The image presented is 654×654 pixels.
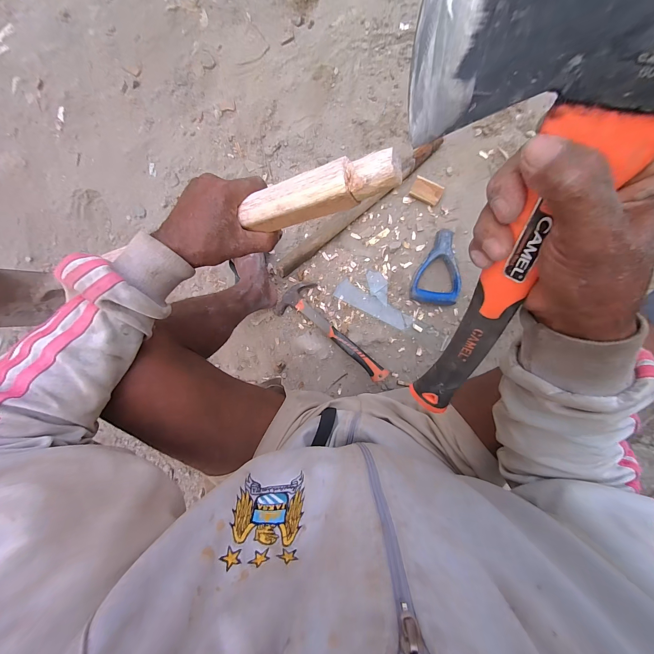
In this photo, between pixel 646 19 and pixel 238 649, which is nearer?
pixel 646 19

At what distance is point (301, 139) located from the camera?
2.390ft

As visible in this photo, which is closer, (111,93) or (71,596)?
(71,596)

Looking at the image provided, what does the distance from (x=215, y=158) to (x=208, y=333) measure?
0.546 meters

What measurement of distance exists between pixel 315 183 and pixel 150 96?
0.827 meters

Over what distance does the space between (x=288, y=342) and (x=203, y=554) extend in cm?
56.1

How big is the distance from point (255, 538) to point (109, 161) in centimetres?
97.5

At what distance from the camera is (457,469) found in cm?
40.6

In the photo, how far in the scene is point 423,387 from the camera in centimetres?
33.2

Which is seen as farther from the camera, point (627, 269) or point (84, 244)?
point (84, 244)

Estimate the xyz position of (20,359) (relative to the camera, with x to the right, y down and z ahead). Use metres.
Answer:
(-0.259, 0.028, 0.236)

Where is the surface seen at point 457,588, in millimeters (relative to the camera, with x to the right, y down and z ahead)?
(78, 157, 167)

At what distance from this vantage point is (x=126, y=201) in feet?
2.496

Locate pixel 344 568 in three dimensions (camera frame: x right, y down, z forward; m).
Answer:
(0.010, 0.146, 0.168)

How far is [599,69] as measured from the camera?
0.397 ft

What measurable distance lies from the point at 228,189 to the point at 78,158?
2.668ft

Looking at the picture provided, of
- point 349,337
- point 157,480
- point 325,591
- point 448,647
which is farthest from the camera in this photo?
point 349,337

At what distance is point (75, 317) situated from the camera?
251 millimetres

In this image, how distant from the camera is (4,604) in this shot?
0.149 metres

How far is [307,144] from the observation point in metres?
0.730

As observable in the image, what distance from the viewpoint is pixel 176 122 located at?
2.434 ft

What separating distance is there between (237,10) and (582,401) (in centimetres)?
108.3

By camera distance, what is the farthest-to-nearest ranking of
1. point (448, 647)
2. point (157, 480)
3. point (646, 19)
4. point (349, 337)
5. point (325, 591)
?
point (349, 337) → point (157, 480) → point (325, 591) → point (448, 647) → point (646, 19)
